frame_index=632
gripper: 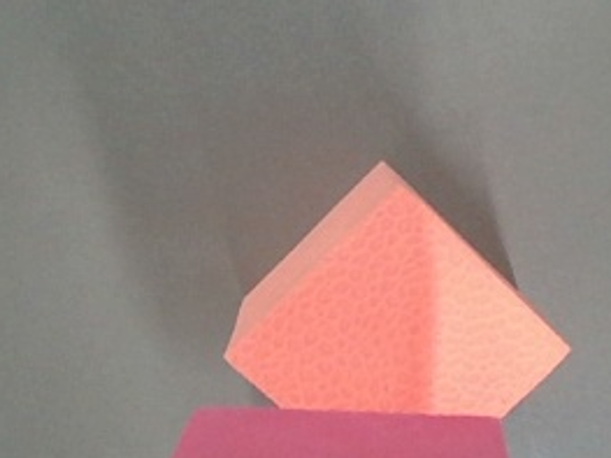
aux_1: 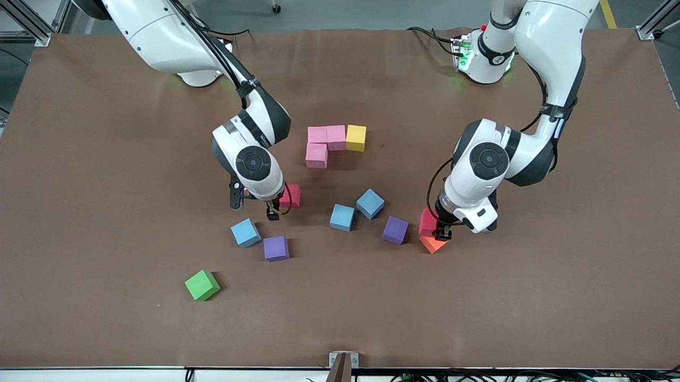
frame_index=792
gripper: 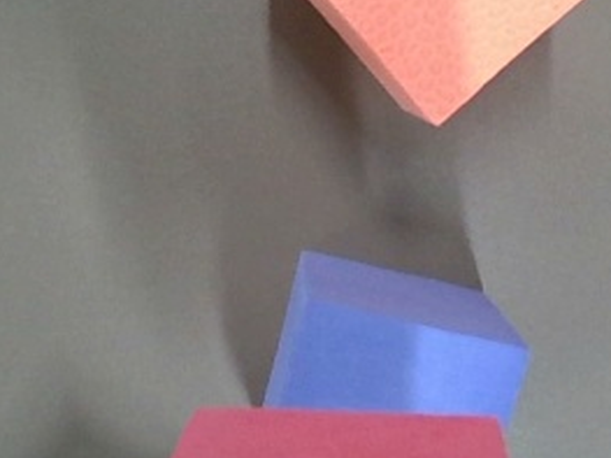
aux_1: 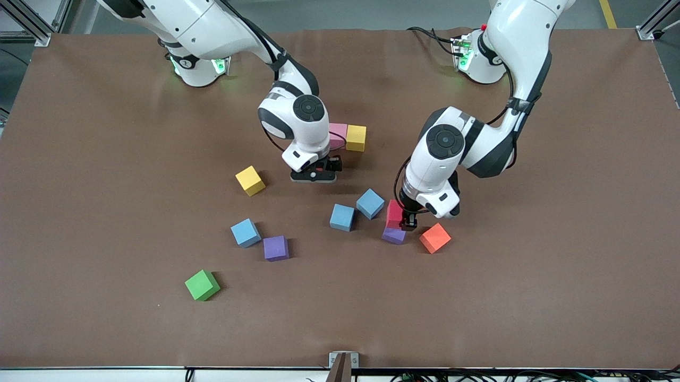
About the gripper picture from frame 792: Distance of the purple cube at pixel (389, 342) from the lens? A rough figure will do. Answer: 0.22 m
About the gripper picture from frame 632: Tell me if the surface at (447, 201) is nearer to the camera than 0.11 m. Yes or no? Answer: No
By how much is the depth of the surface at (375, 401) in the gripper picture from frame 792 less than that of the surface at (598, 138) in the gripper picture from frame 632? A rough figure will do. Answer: 0.04 m
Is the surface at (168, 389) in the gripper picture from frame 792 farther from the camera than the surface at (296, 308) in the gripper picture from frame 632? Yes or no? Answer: Yes
